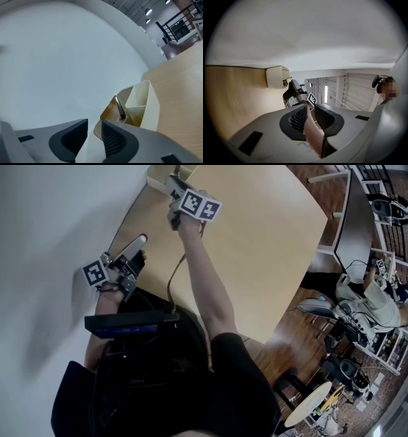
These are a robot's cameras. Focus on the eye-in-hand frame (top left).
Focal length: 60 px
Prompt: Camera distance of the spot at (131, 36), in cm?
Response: 79.5

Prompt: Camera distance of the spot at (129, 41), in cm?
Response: 84.5

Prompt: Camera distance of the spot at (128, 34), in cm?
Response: 79.3

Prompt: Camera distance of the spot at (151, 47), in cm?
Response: 74.0

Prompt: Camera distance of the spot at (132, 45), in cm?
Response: 85.5

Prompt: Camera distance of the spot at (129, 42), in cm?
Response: 84.7

